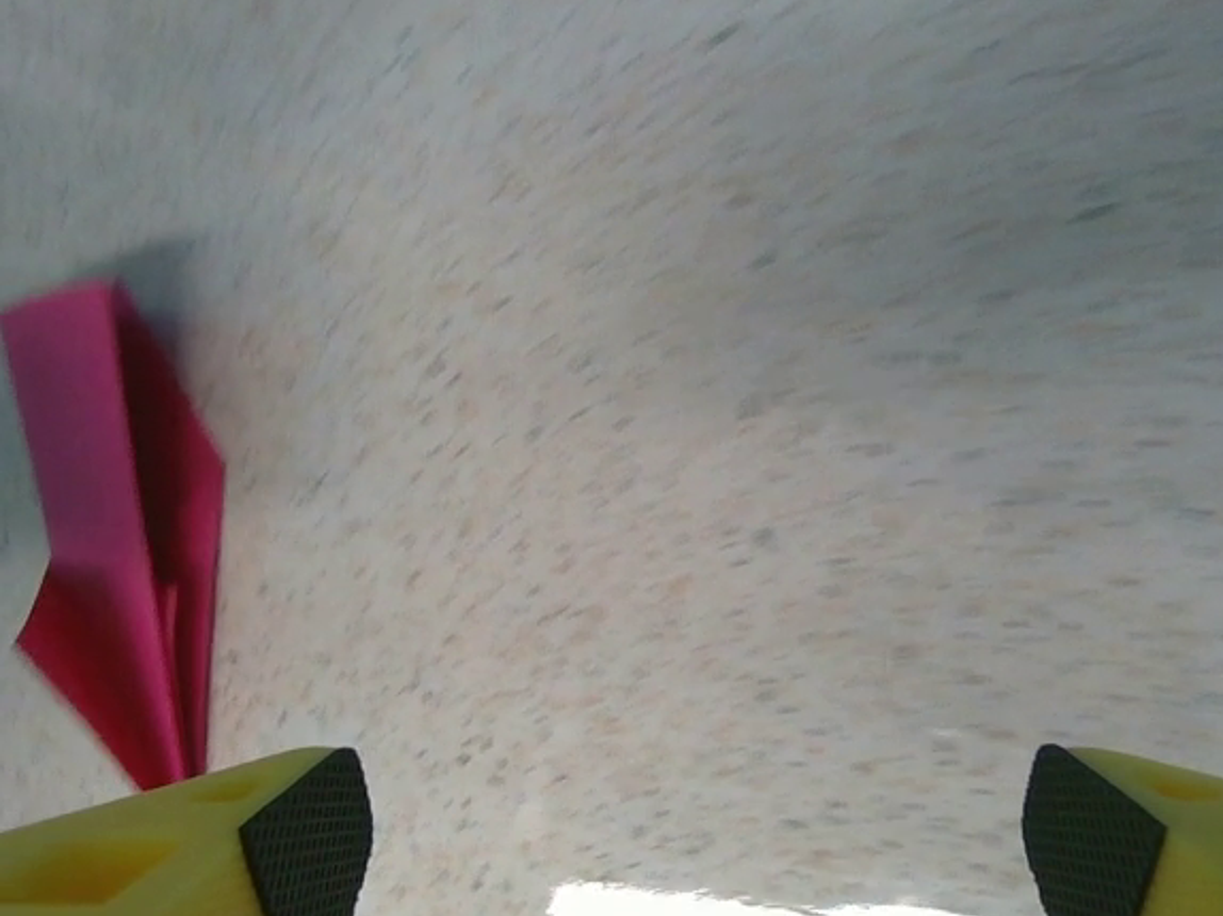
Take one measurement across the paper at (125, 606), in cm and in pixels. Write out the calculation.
Actual size ≈ 16.0 cm
Edge pixels: (105, 285), (136, 780)
Size in pixels = √((136 − 105)² + (780 − 285)²) = 496 px
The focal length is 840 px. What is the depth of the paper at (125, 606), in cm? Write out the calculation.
Distance = focal length × actual size / size in pixels = 840 × 16.0 / 496 = 27.1 cm
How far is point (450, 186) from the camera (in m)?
0.247
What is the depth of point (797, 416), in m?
0.202
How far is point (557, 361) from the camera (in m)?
0.229
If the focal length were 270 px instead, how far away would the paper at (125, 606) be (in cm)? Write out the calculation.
Distance = focal length × actual size / size in pixels = 270 × 16.0 / 496 = 8.7 cm
